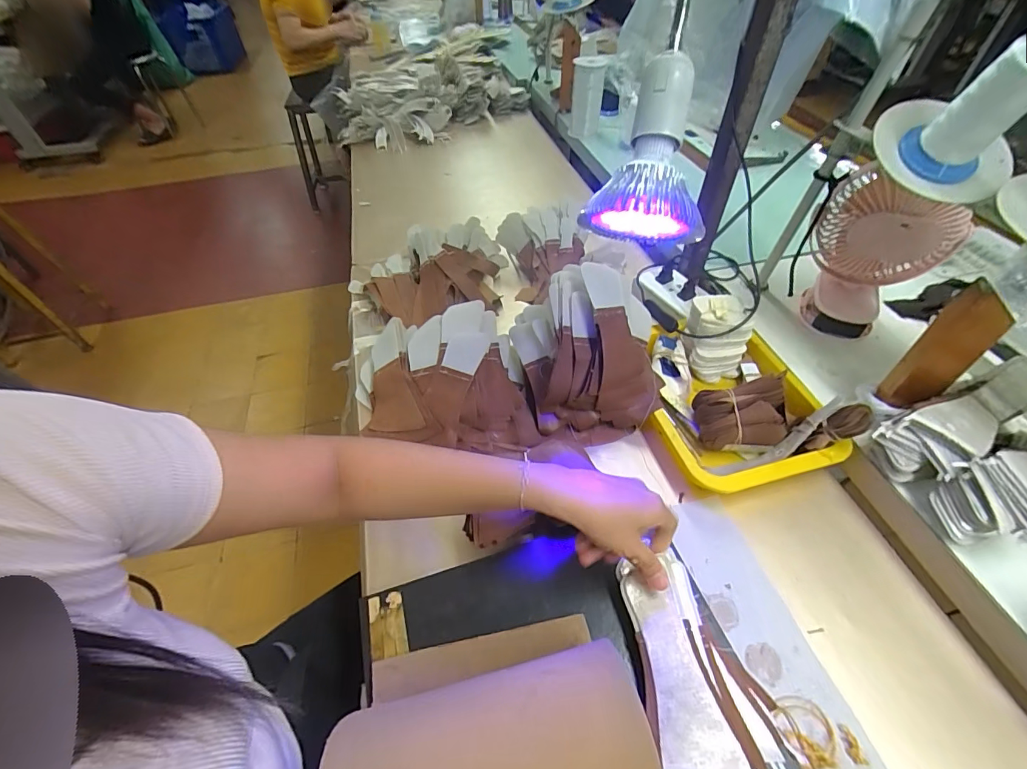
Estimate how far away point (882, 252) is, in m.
0.525
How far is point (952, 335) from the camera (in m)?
0.424
